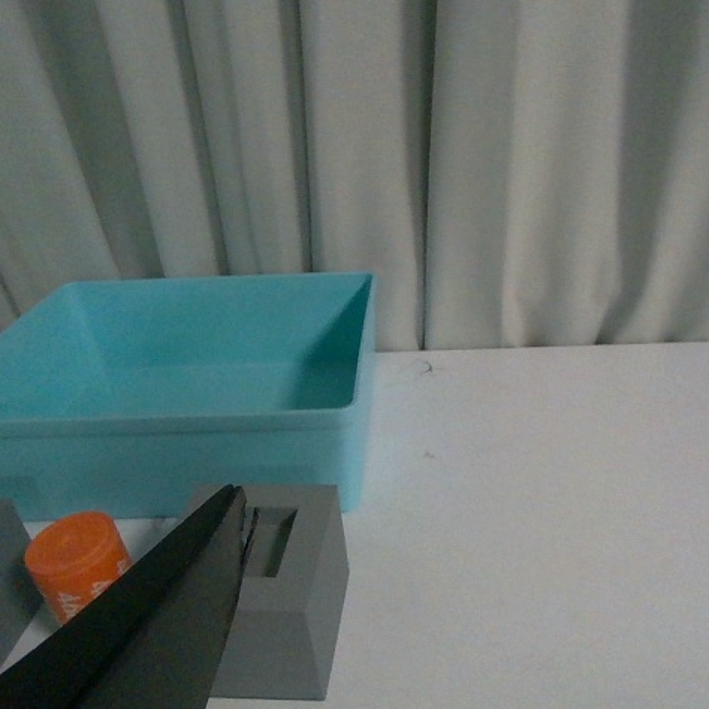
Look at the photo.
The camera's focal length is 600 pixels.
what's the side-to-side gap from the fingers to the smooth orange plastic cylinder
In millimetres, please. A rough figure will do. 190 left
